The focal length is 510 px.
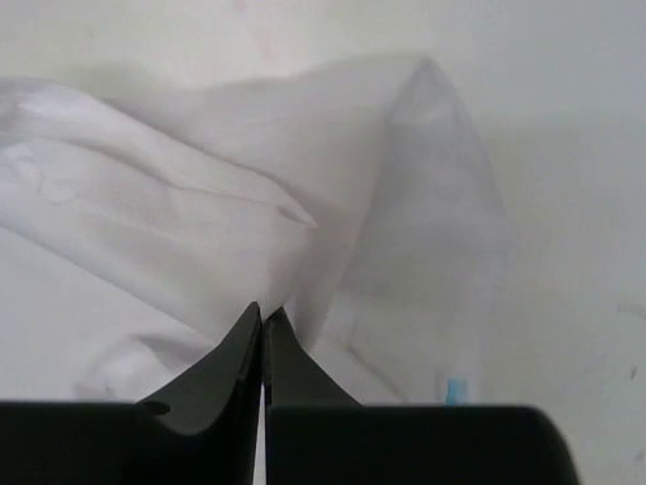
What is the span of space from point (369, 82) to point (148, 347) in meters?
0.14

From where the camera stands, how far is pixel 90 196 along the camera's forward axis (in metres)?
0.18

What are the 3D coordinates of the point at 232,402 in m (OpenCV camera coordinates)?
(-0.014, 0.025, 0.078)

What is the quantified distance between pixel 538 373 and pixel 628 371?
0.04 m

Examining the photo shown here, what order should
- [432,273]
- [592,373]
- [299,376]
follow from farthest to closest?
[592,373]
[432,273]
[299,376]

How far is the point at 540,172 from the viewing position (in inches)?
8.61

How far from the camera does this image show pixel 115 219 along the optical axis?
18.8 cm

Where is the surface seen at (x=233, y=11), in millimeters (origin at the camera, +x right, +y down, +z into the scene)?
(-35, -91, 198)

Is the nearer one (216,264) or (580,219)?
(216,264)

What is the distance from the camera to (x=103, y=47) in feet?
0.67

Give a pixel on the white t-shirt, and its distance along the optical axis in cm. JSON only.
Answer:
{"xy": [196, 211], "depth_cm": 19.1}

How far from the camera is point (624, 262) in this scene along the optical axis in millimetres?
233

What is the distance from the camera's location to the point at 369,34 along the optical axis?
0.20 meters

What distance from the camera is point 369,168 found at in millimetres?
197

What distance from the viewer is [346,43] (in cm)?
20.2

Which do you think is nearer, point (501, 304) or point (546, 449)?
point (546, 449)

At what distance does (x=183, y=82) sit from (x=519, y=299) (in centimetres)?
17.9
